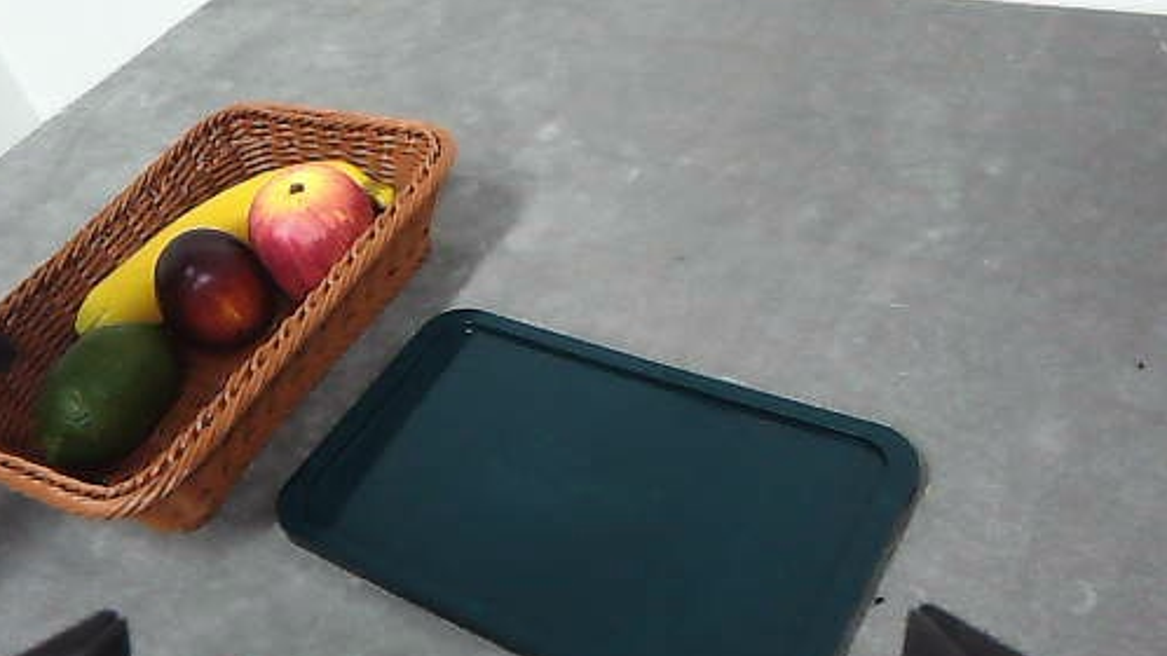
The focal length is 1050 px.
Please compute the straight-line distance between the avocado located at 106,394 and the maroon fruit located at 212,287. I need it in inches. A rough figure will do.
3 inches
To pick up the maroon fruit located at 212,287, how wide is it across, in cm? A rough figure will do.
6 centimetres
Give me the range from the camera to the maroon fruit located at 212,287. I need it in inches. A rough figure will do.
22 inches
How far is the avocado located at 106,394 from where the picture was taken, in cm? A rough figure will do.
52 centimetres
